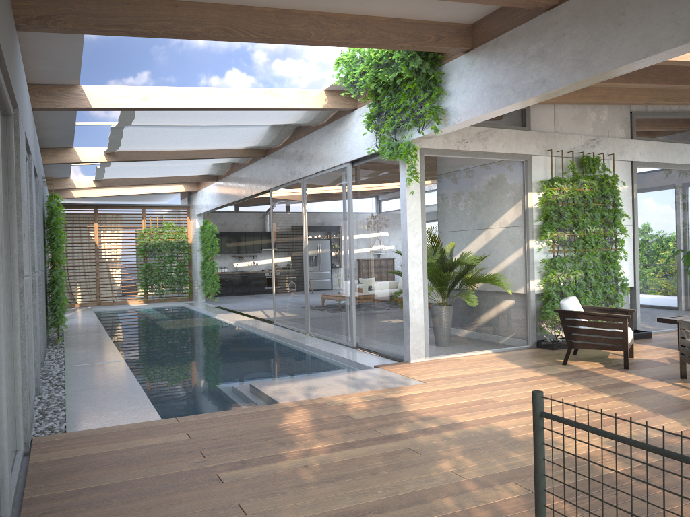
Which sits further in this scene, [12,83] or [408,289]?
[408,289]

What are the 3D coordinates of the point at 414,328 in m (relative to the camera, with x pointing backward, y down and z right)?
(-7.36, 0.87, 0.85)

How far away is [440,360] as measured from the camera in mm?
7437

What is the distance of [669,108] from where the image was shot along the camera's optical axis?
9458 millimetres

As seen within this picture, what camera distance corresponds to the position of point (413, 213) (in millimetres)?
7361

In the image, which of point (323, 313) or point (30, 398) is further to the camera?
point (323, 313)

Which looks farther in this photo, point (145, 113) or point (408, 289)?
point (145, 113)

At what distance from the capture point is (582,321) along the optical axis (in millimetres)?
6824

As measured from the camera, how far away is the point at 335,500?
3.29 m

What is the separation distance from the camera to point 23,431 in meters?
4.29

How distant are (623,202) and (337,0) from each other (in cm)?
573

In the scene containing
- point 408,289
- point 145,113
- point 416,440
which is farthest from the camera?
point 145,113

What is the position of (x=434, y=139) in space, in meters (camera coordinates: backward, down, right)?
(-7.50, -1.49, 1.12)

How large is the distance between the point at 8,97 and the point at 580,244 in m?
7.05

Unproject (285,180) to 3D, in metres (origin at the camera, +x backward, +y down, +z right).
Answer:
(-11.21, -1.46, -1.12)

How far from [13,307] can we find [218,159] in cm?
914

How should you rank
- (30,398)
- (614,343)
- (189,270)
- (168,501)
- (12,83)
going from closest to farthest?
1. (168,501)
2. (12,83)
3. (30,398)
4. (614,343)
5. (189,270)

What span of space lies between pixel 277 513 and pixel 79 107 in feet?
18.4

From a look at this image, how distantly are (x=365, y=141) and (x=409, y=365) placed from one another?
10.3ft

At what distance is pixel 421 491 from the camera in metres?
3.38

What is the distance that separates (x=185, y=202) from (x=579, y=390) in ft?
52.2

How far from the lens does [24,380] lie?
14.2ft

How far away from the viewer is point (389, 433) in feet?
14.7
